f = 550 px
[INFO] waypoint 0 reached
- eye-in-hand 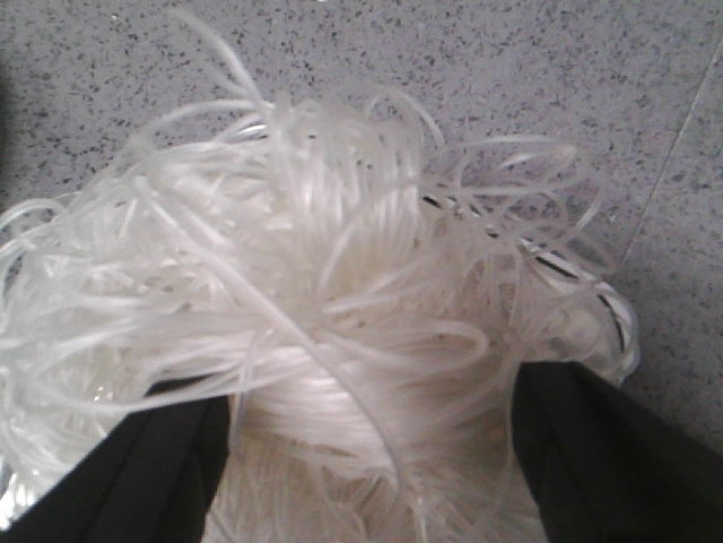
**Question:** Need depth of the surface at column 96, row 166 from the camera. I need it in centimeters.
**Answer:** 22.2 cm

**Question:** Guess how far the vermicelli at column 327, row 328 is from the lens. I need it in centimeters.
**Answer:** 11.4 cm

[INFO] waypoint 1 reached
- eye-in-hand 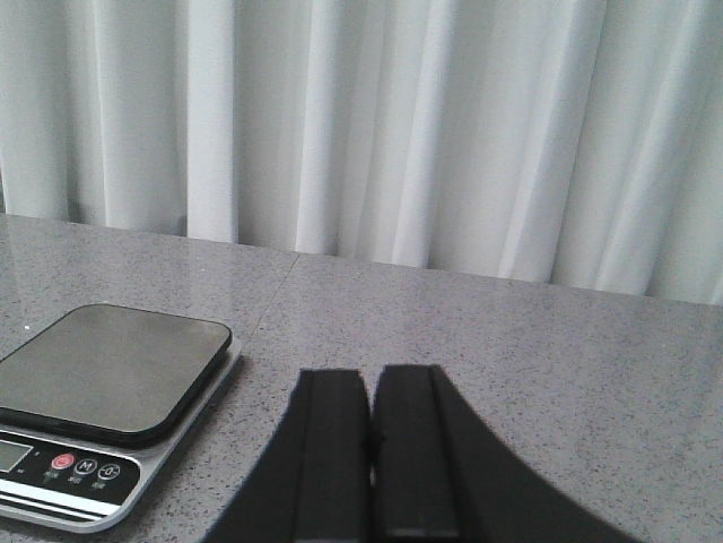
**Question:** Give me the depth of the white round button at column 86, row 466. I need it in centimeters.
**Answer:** 32.7 cm

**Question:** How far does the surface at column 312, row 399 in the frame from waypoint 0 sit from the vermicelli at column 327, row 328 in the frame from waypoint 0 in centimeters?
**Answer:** 1.5 cm

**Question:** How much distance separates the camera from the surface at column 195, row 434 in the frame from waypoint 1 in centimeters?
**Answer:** 39.2 cm

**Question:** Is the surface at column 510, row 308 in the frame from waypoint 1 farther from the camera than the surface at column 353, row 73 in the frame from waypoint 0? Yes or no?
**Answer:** Yes

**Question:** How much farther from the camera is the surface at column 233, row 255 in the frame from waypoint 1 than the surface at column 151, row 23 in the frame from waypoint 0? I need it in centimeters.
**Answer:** 45.8 cm

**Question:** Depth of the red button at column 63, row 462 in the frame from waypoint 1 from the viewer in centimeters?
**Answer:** 32.8 cm

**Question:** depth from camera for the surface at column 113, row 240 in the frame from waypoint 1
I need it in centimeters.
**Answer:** 70.5 cm

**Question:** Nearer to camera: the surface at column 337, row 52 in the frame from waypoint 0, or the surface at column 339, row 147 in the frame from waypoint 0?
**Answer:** The surface at column 339, row 147 in the frame from waypoint 0

